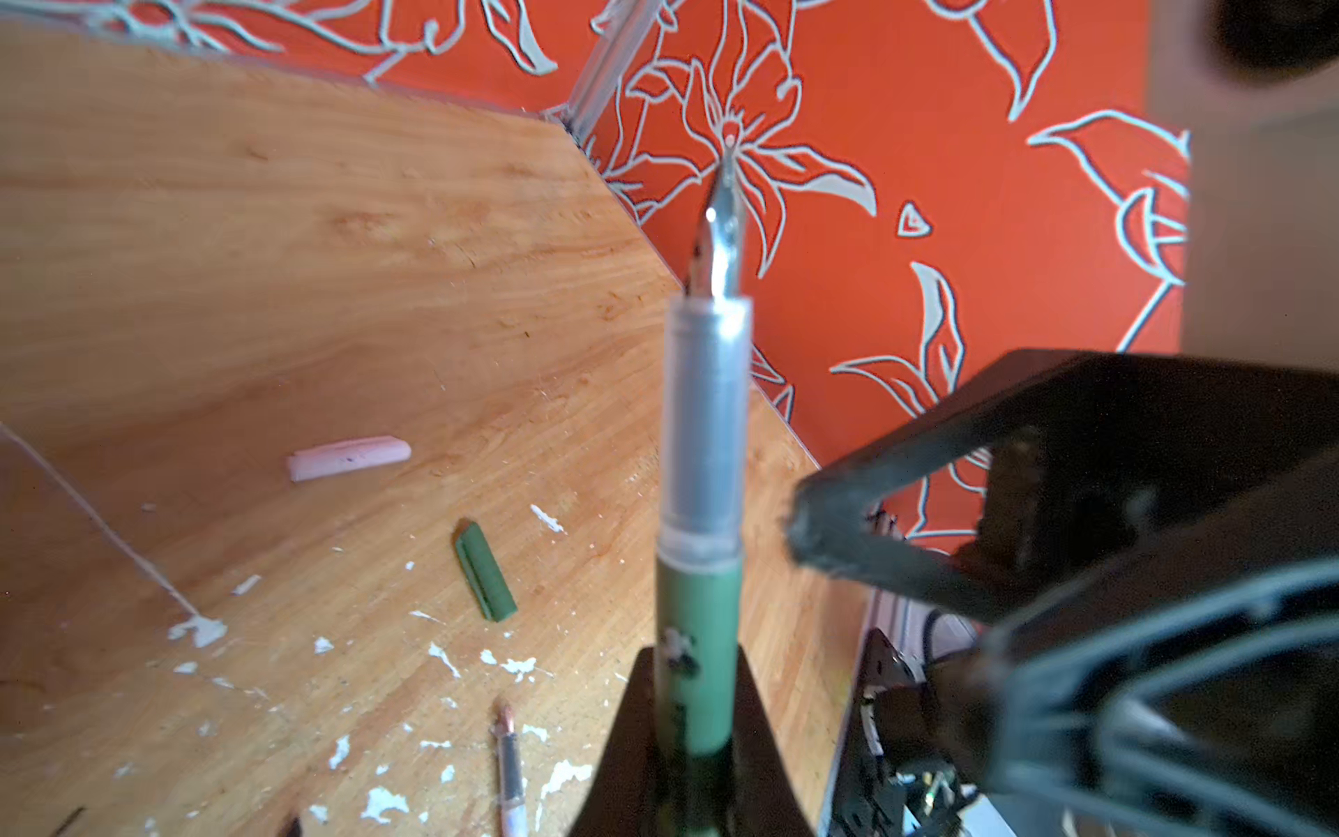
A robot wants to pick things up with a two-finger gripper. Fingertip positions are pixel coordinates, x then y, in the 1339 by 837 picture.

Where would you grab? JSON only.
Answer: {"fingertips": [[451, 590], [508, 562]]}

